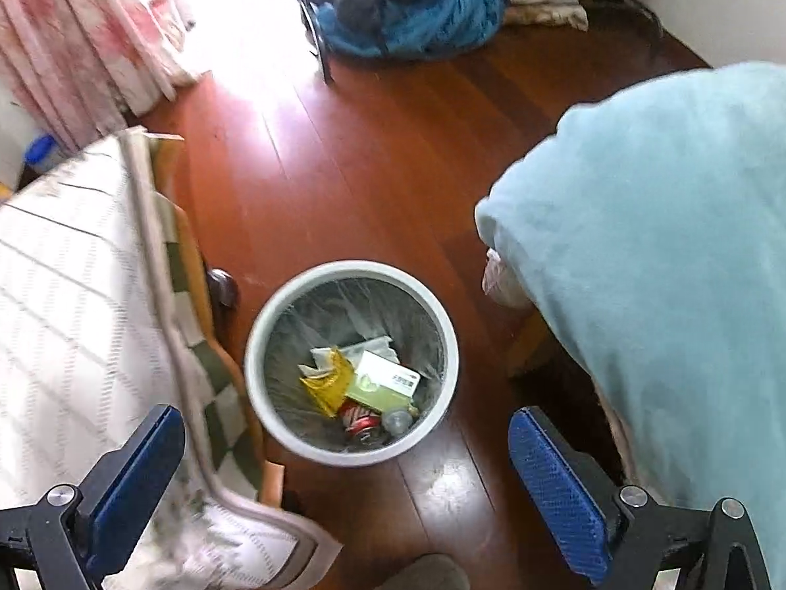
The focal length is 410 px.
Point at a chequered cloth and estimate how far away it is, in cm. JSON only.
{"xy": [73, 295], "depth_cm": 36.5}
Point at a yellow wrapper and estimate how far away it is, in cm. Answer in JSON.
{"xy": [328, 384], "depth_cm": 59.9}
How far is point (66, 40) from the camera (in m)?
0.856
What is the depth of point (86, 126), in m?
1.072
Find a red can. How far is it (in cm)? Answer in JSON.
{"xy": [359, 421], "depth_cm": 58.0}
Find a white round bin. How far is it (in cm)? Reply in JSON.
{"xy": [270, 322], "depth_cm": 50.9}
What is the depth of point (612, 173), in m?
0.223
